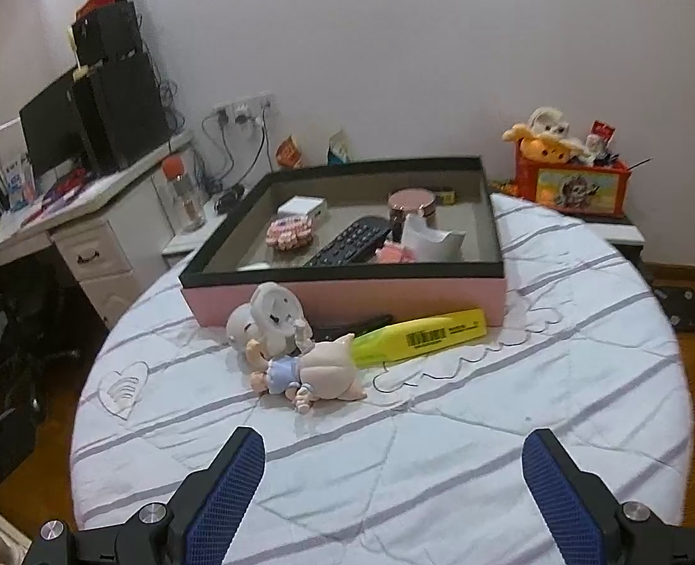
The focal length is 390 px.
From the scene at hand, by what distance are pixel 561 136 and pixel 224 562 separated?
1102mm

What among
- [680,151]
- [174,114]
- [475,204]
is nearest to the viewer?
[475,204]

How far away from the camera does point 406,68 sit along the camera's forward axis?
108.9 cm

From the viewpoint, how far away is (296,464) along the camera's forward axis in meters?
0.23

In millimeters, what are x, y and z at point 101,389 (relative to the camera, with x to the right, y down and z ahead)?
(-245, 94, 317)

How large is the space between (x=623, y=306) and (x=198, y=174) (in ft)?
4.77

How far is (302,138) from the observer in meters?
1.30

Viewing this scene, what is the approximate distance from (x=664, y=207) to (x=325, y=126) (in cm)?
129.2

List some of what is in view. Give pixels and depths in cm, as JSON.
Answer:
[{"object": "blue dress", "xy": [281, 372], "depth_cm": 26.8}, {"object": "pink flower-shaped trinket", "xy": [288, 233], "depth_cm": 41.6}, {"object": "white curved holder", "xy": [434, 243], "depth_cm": 30.9}, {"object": "copper-coloured metal jar", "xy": [413, 205], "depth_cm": 35.8}, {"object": "pale round figurine", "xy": [239, 329], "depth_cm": 29.5}, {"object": "yellow highlighter pen", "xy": [430, 332], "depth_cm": 28.1}]

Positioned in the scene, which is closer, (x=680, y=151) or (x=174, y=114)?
(x=680, y=151)

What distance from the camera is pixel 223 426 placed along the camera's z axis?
263 mm

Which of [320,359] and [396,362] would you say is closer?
[320,359]

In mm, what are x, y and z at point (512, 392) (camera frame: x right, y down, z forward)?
(111, 73, 239)

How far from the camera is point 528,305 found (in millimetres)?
302

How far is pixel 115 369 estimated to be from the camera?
1.103ft

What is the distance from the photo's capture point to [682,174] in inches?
39.72

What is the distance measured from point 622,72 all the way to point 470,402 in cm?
128.4

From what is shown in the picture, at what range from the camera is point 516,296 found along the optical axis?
31.4cm
